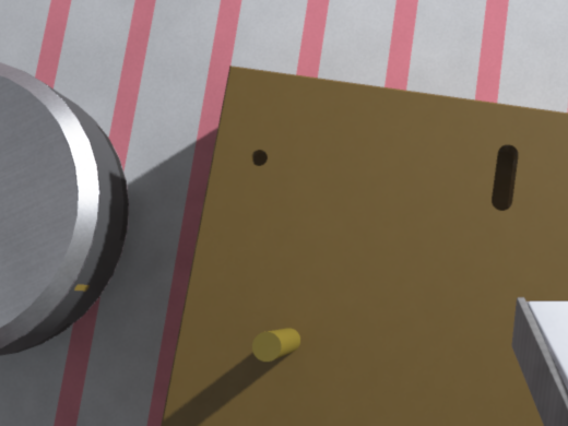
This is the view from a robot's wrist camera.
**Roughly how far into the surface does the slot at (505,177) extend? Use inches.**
0.4

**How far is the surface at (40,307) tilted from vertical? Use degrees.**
45

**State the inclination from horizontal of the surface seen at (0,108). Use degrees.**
0

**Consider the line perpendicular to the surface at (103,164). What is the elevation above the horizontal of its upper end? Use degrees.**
0

